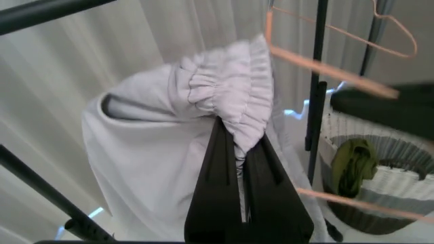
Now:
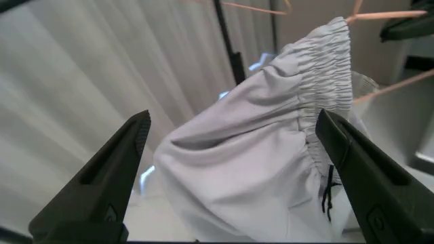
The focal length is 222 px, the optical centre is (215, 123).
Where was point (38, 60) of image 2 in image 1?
[128, 36]
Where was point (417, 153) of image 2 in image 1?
out of view
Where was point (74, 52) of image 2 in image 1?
[159, 36]
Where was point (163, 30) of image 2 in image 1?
[247, 34]
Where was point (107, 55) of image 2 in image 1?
[187, 45]
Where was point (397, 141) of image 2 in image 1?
out of view
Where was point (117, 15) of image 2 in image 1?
[209, 9]
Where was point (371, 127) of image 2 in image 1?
out of view
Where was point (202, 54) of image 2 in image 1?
[278, 67]
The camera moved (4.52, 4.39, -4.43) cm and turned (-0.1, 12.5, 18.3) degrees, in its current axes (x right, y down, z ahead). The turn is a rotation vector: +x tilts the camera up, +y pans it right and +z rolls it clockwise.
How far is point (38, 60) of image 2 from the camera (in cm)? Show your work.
In image 1: (128, 36)
Lens distortion: small
Without the rotation = (128, 36) rotated by (0.1, -12.5, -18.3) degrees = (39, 68)
Disparity in y = 68 − 60 = 8 px, too small to triangulate
Depth by eye ≈ 86.8 cm
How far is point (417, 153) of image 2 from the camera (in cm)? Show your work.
In image 1: out of view, so can't triangulate
Depth by eye ≈ 98.6 cm
